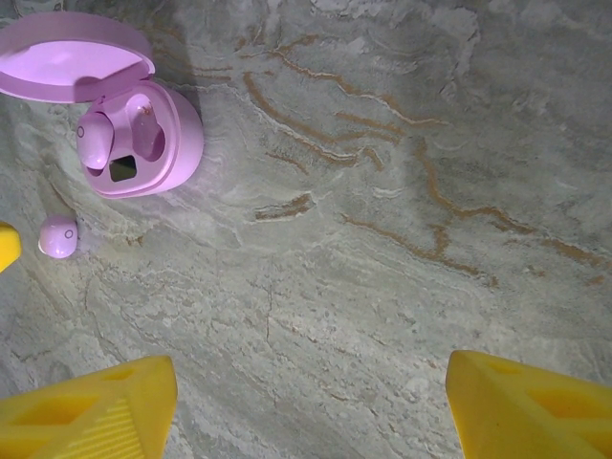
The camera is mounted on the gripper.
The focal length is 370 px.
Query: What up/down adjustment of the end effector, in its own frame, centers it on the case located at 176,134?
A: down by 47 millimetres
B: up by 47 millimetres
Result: B
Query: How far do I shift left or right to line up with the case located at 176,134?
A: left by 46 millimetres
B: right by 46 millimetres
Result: A
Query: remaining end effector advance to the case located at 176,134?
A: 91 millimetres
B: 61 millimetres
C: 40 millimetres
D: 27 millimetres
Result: B
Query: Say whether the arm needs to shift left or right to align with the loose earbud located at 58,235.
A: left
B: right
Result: A
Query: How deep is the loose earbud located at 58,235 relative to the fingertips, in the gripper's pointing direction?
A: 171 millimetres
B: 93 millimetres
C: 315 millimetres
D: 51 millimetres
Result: B
